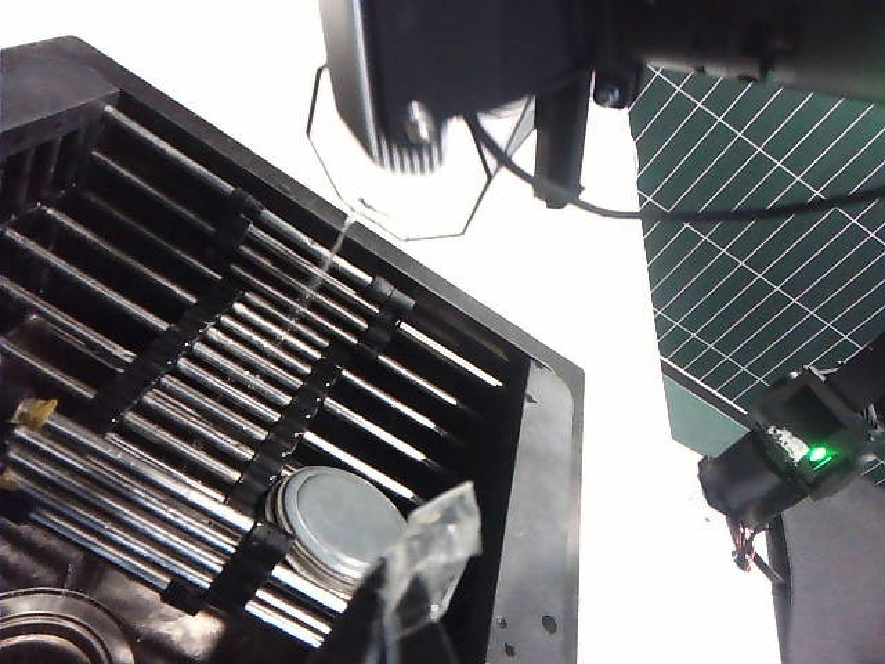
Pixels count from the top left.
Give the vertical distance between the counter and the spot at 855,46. It's 232 millimetres up.
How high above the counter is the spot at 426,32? It's 182 millimetres up.
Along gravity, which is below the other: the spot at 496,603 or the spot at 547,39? It's the spot at 496,603.
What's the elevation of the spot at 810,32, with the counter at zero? Its height is 228 millimetres.
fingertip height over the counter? I'd estimate 136 millimetres.
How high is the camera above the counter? The camera is at 217 millimetres.
